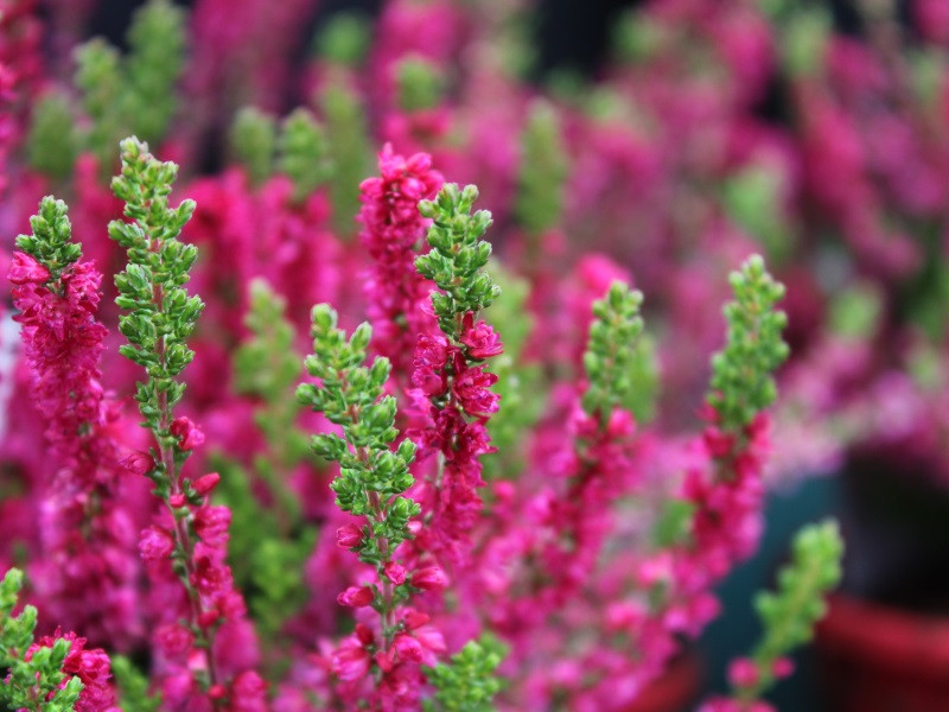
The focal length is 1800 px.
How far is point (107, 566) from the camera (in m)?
0.242
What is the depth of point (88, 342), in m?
0.213
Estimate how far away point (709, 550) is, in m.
0.269
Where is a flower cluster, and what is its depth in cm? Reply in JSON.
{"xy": [76, 436], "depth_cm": 22.8}
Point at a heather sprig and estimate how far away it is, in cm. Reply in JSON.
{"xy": [155, 294], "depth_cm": 20.9}
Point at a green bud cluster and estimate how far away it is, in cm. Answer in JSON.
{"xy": [286, 447], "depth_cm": 27.7}
